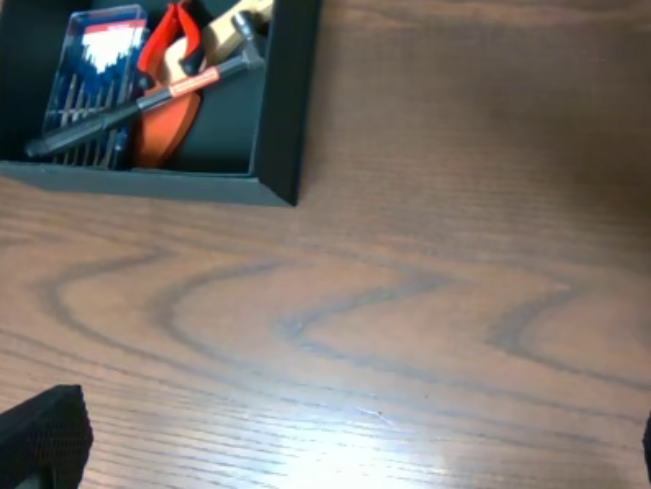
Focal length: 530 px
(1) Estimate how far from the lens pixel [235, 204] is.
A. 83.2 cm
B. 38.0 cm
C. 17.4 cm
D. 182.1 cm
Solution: B
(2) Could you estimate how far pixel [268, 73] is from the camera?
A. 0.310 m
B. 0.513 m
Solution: A
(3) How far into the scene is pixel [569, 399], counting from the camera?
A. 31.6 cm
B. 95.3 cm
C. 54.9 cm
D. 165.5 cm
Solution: A
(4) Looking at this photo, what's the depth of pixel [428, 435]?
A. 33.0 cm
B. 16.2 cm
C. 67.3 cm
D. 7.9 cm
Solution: A
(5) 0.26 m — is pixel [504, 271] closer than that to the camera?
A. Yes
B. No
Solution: B
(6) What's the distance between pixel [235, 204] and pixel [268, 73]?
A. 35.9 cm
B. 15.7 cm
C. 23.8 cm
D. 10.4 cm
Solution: D
